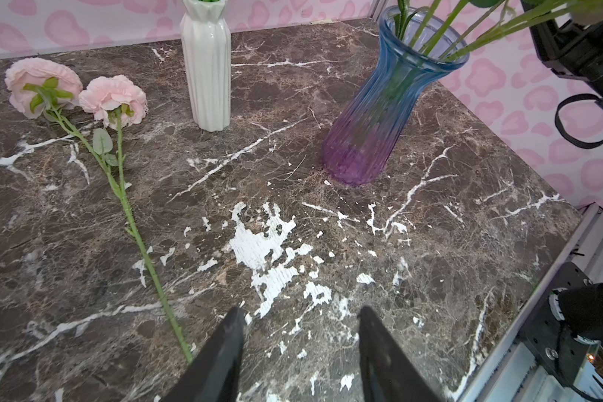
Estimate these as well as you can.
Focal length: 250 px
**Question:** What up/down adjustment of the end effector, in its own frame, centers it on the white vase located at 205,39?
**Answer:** Up by 90 mm.

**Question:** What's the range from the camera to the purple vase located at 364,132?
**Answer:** 334 mm.

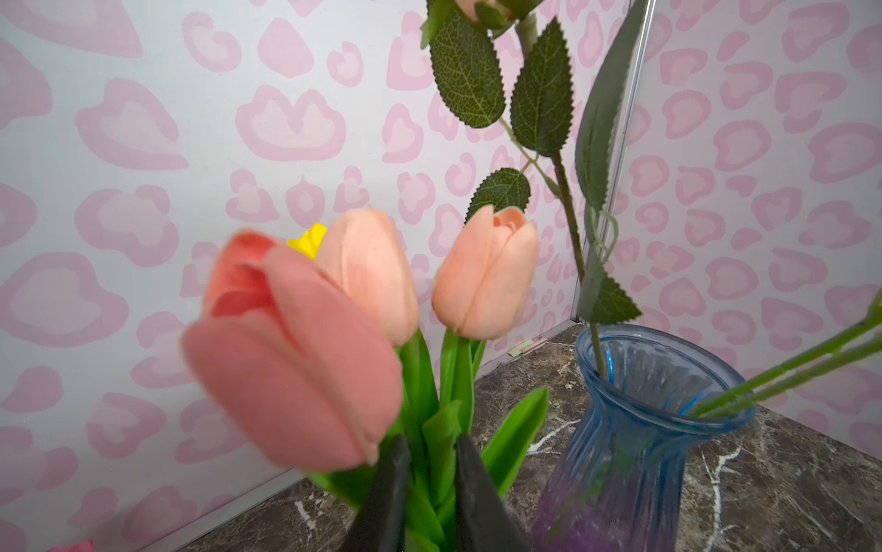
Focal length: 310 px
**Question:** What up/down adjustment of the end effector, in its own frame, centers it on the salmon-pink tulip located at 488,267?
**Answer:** Up by 46 mm.

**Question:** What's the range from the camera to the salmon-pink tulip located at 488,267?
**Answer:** 97 mm.

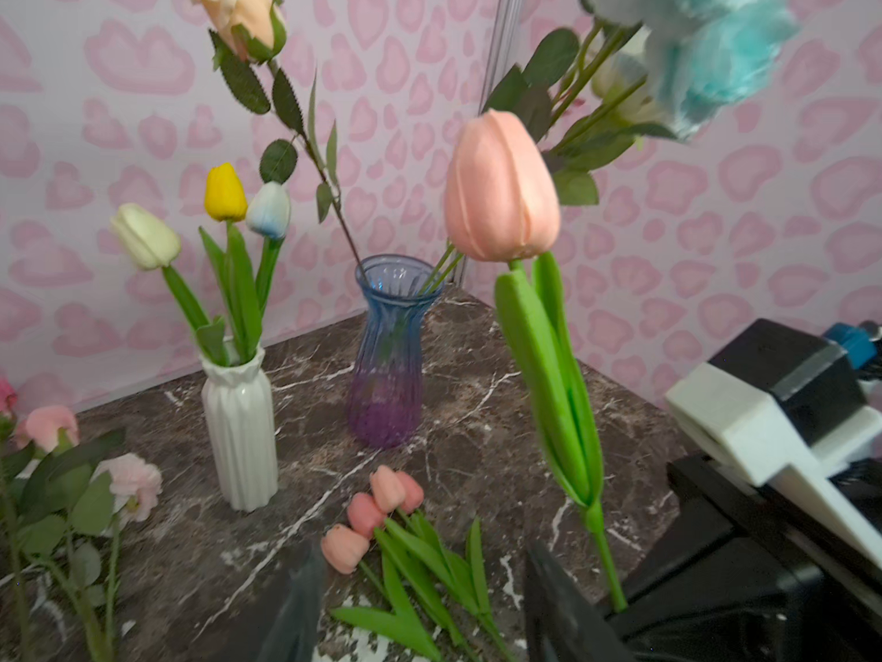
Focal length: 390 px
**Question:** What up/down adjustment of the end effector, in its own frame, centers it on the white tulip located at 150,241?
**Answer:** Up by 24 mm.

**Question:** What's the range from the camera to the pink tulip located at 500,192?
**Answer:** 118 mm.

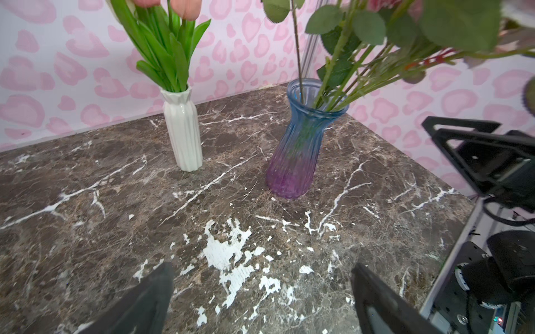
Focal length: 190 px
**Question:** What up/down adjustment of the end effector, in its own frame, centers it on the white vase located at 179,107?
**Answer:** Up by 26 mm.

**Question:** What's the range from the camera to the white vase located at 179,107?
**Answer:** 330 mm.

